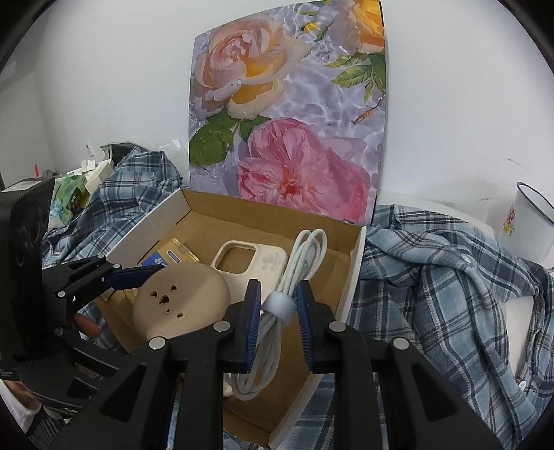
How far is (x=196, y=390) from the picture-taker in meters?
0.04

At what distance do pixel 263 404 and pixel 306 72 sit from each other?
0.32m

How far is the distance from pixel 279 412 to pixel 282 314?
0.255 feet

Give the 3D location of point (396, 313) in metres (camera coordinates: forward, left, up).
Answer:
(0.148, -0.100, -0.068)

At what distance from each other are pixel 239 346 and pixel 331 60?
0.27m

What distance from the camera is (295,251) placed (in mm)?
135

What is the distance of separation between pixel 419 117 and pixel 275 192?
0.24m

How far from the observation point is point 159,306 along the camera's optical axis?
5.28 inches

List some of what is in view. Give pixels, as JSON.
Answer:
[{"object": "floppy cable", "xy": [277, 308]}]

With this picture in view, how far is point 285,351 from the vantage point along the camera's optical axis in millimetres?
142

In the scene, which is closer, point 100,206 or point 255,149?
point 255,149

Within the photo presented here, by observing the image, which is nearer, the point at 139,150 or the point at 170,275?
the point at 170,275

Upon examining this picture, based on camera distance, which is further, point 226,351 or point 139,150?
point 139,150

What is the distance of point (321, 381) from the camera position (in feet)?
0.41

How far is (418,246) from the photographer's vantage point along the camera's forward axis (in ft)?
0.54

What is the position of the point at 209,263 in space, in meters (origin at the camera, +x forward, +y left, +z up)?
(0.216, 0.071, -0.035)

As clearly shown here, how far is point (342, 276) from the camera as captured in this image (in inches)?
7.34

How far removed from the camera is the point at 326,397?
0.373ft
